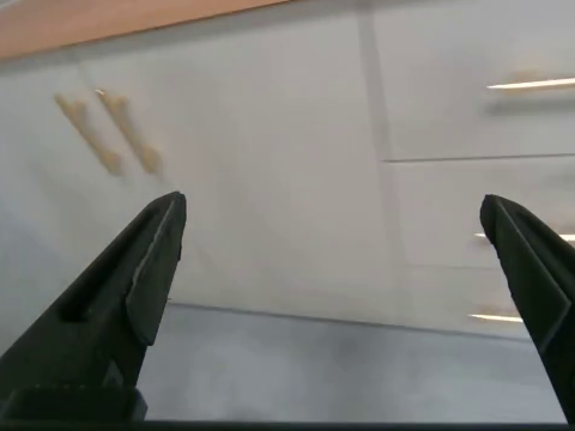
Could you estimate how far the surface at 472,164 is from the camera? Answer in inches. No need to be exact. Use a full sentence.
Looking through the camera, the surface at 472,164 is about 19 inches away.
Is the surface at 375,378 nearer the camera than the surface at 48,103, or is it the reverse? Use a full sentence.
Of the surface at 375,378 and the surface at 48,103, nearest the camera position is the surface at 48,103.
The surface at 358,297 nearer to the lens than the surface at 0,78? Return a boolean.
false
Which of the surface at 399,394 and the surface at 22,127 is at the front, depth-wise? Use a full sentence.
Comparing the surface at 399,394 and the surface at 22,127, the smaller distance from the camera belongs to the surface at 22,127.
Could you work out the distance between the surface at 48,103 and the surface at 22,127? Answer in inches. No need to be exact. Use a full sentence.
The 3D distance between the surface at 48,103 and the surface at 22,127 comes to 4 inches.
